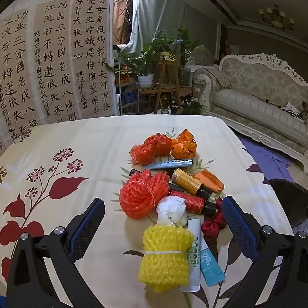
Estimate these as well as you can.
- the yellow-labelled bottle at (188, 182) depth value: 0.215 m.
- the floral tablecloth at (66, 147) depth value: 0.328 m.
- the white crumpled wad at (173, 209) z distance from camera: 0.161 m.
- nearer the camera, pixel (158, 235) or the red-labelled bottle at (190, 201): Pixel (158, 235).
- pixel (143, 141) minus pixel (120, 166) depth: 0.068 m.
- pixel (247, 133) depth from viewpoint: 1.408 m.
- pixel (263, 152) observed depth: 1.266 m.
